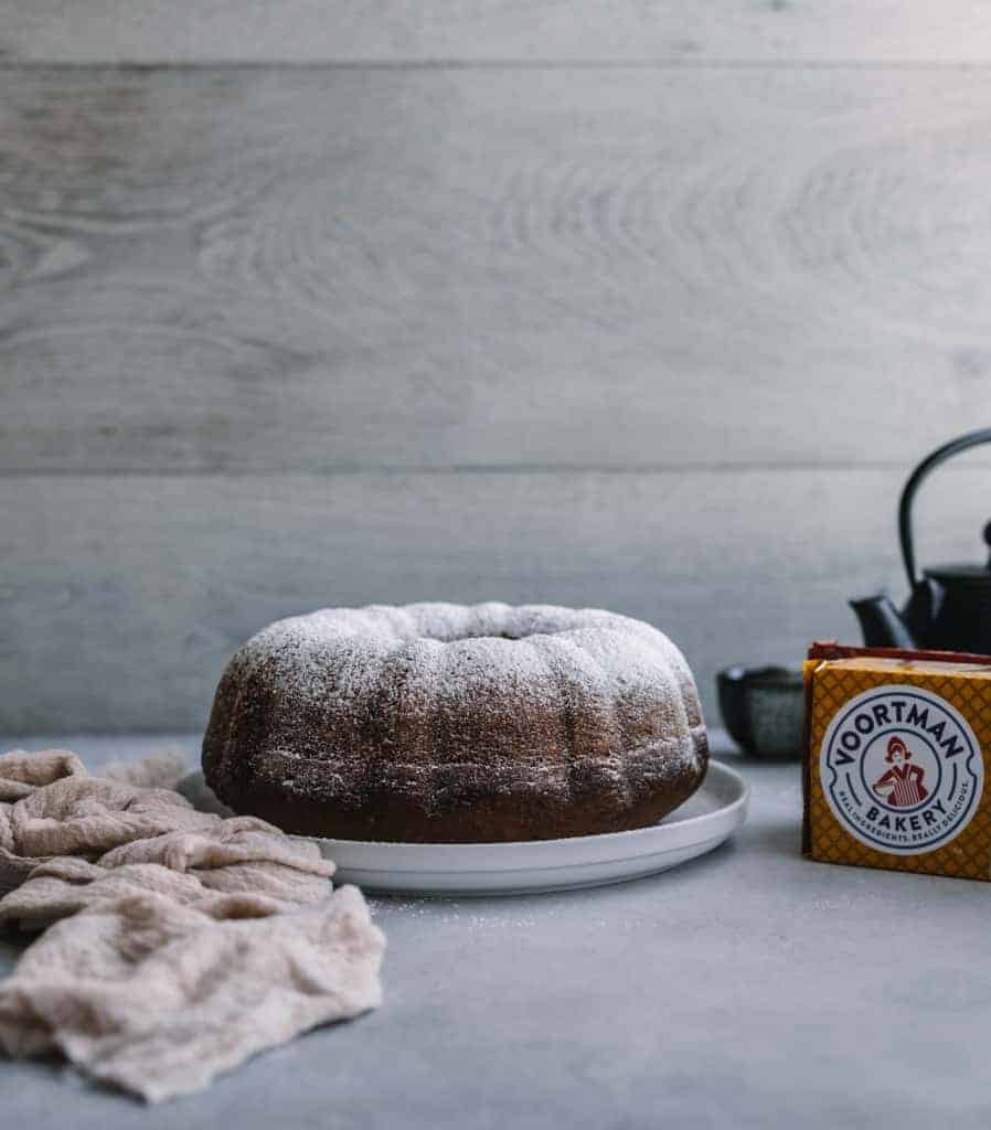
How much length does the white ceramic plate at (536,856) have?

9.8 inches.

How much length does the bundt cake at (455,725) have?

9.2 inches.

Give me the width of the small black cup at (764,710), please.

2.7 inches.

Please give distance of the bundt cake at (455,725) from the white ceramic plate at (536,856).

2.8 inches.

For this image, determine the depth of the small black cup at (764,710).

48.9 inches.

